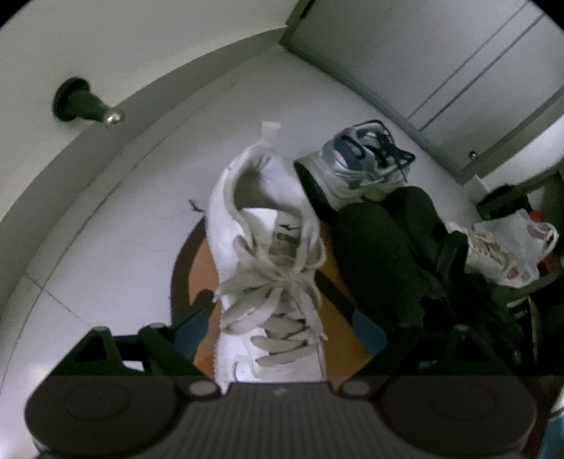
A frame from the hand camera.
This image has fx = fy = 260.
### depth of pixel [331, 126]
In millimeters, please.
The depth is 476 millimeters.

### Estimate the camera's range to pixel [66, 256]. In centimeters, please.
Looks like 19.7 centimeters.

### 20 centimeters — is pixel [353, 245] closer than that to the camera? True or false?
false

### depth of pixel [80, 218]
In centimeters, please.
Estimated at 21.6 centimeters.

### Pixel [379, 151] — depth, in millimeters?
Maybe 301 millimeters.

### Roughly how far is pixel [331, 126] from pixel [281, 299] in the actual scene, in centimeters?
Just about 42.6 centimeters.

